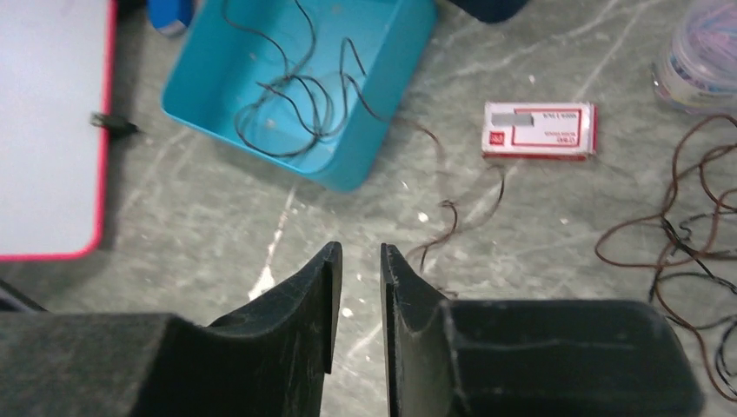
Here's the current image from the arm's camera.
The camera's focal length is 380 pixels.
**Question:** How far forward must the end effector still travel before its fingertips draw even with the whiteboard located at 57,34?
A: 0.300 m
B: 0.622 m
C: 0.432 m
**Answer:** A

**Question:** How far should I advance the hand so its fingertips are level with the small red-and-white packet located at 538,130?
A: 0.058 m
B: 0.124 m
C: 0.027 m
D: 0.013 m
**Answer:** B

**Question:** How far ahead, along the approach direction, is the teal bin located at 231,60 from the gripper fingers?
A: 0.471 m
B: 0.260 m
**Answer:** B

**Question:** How far is the whiteboard located at 57,34 laterally from where the fingertips are?
A: right: 0.322 m
B: left: 0.322 m
**Answer:** B

**Question:** Which way is the small red-and-white packet located at 538,130 from the fingertips, left or right, and how far?
A: right: 0.117 m
B: left: 0.117 m
**Answer:** A

